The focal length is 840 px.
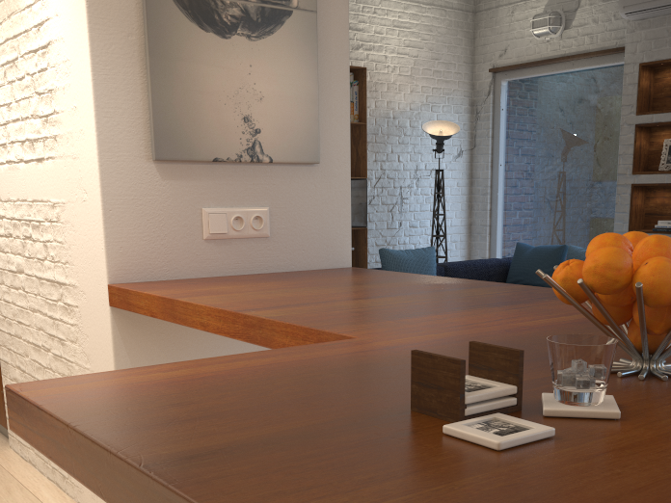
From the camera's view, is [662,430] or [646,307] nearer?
[662,430]

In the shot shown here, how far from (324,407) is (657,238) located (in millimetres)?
549

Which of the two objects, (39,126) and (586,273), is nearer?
(586,273)

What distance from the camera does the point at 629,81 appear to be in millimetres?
6668

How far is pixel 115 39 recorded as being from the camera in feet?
9.22

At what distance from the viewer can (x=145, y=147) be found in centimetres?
287

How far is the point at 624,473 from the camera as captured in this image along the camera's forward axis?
0.83 m

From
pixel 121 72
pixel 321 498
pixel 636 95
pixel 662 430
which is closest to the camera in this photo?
pixel 321 498

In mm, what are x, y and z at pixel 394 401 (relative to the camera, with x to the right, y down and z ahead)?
(82, 208, 1154)

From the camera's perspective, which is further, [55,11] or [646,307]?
[55,11]

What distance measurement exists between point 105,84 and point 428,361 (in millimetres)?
2026

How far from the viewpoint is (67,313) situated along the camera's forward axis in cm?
316

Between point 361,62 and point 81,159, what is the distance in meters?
4.90

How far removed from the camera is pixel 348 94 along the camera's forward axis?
3.34m

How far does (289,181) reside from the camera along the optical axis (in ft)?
10.5

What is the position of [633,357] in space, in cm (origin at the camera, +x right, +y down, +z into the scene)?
(48, 17, 132)

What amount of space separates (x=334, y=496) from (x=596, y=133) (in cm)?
694

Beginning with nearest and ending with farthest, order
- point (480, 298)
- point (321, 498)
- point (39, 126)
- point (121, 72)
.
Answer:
point (321, 498), point (480, 298), point (121, 72), point (39, 126)

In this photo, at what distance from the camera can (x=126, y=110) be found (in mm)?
2835

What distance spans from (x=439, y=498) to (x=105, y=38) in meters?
2.35

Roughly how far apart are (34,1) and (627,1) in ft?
15.3

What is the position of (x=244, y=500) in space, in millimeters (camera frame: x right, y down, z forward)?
(-87, 234, 772)

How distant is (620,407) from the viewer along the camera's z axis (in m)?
1.10
